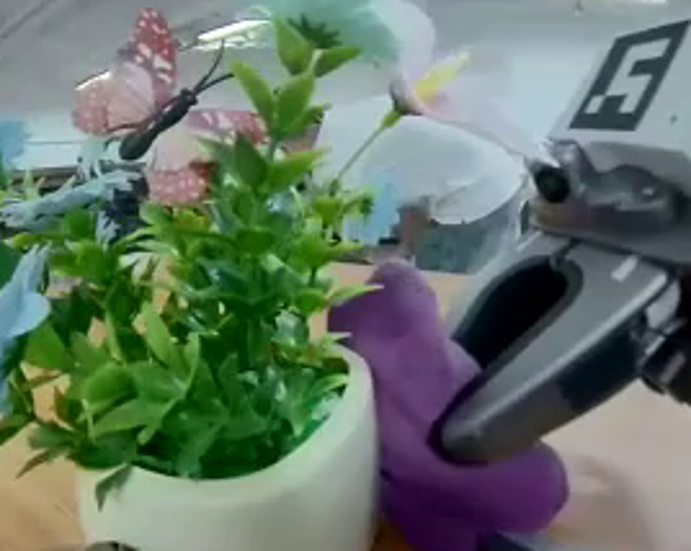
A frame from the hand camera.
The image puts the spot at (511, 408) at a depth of 125 millimeters.
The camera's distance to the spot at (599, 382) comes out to 124 millimeters.
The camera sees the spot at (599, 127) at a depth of 144 millimeters.
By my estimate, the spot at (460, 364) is 141 millimeters from the camera.
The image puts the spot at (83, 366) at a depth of 82 millimeters.
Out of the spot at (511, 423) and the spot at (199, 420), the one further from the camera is the spot at (511, 423).
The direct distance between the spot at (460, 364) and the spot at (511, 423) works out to 28 millimeters.
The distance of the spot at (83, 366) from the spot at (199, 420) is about 33 millimeters.
